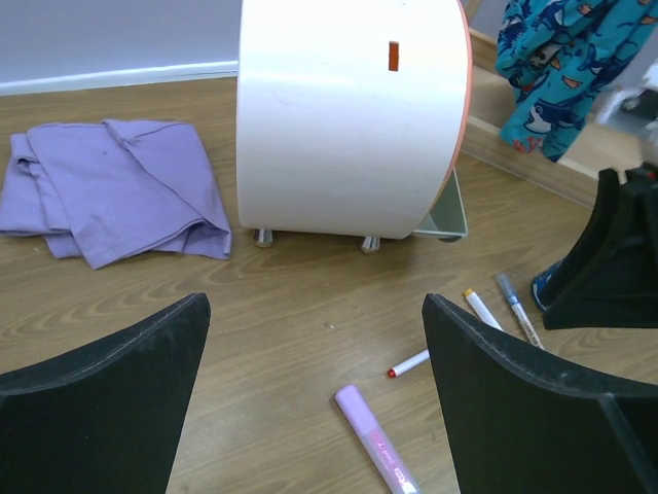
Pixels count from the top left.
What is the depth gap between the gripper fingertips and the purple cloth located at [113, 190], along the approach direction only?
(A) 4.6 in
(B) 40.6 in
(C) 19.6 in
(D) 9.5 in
D

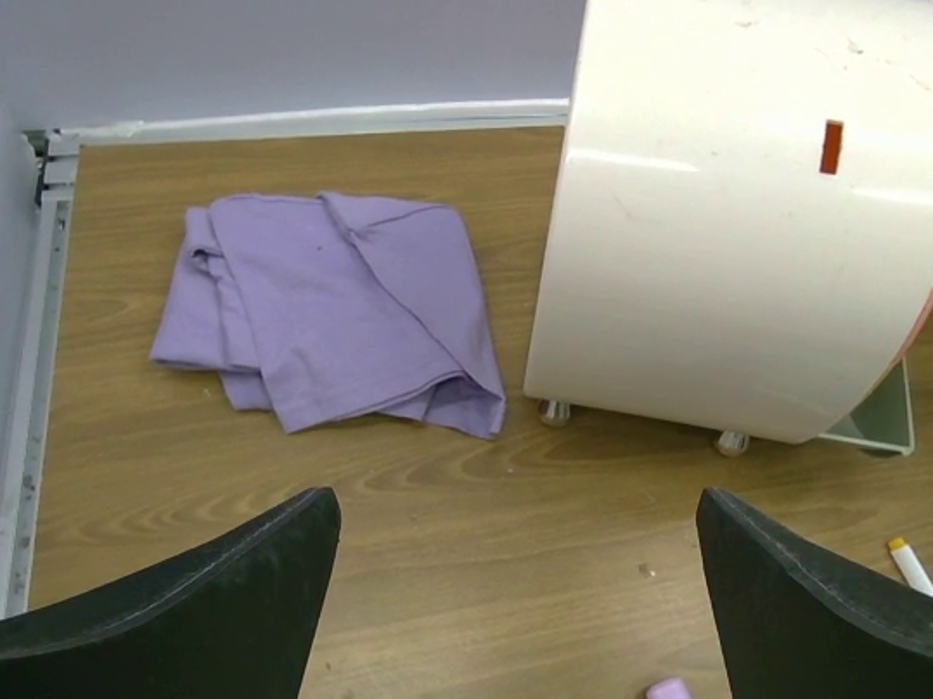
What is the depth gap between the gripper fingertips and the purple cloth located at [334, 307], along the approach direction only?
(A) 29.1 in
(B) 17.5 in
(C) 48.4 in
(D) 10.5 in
D

